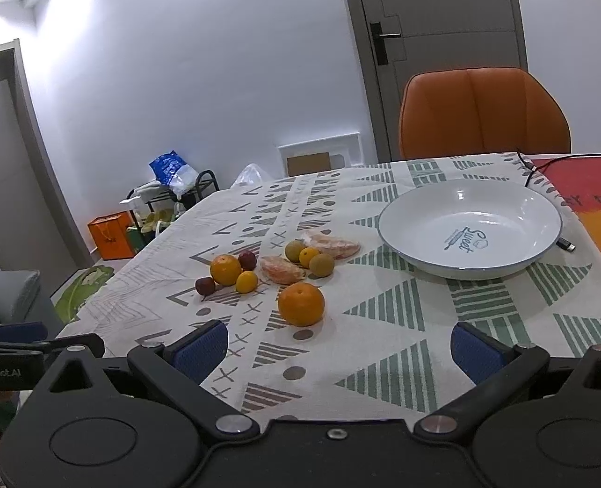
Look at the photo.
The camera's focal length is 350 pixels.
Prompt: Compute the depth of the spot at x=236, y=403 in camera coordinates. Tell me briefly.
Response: Estimated at 26.0 cm.

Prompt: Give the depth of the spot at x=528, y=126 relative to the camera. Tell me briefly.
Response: The spot at x=528, y=126 sits about 74.9 cm away.

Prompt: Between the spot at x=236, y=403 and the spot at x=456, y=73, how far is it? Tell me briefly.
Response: approx 94.3 cm

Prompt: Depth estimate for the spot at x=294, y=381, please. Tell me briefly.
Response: The camera is 26.7 cm from the spot at x=294, y=381.

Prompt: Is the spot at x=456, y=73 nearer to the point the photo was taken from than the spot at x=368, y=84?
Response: yes

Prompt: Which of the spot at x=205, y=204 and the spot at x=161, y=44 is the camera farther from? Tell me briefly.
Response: I'd go with the spot at x=161, y=44.

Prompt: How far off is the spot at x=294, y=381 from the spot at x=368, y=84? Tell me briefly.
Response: Around 172.8 cm.

